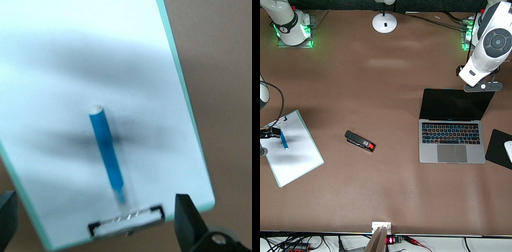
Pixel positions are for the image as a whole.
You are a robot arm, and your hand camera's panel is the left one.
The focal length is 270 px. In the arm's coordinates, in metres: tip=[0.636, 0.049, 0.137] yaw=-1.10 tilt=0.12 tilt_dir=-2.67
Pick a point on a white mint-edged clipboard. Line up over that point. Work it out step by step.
White mint-edged clipboard: pixel (66, 73)
Where the gripper would land: (104, 131)
Error right in the image ≈ -0.040 m
Error up in the image ≈ 0.061 m
Image right, in the arm's axes = (cos(yaw), sin(yaw)) = (cos(-1.10), sin(-1.10)) = (0.454, -0.891)
Image up, in the arm's axes = (-sin(yaw), cos(yaw)) = (0.891, 0.454)
Move = error right × image right + error up × image up = -0.040 × (0.454, -0.891) + 0.061 × (0.891, 0.454) = (0.036, 0.063) m
New position = tip + move = (0.636, 0.049) + (0.036, 0.063) = (0.672, 0.112) m
Length of the move = √(0.036² + 0.063²) = 0.073 m
Lined up before the move (within 0.02 m)? 0.073 ≥ 0.02, so no
